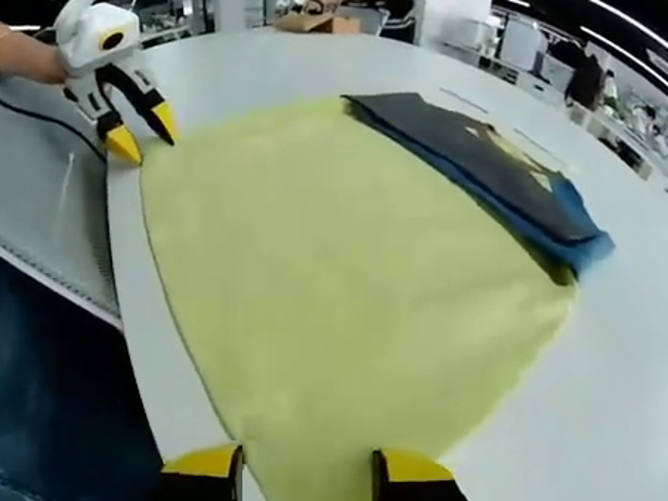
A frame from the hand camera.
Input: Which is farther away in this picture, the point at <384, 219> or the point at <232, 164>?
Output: point at <232, 164>
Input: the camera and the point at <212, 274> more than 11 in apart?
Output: No
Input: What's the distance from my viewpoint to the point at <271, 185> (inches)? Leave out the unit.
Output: 8.9
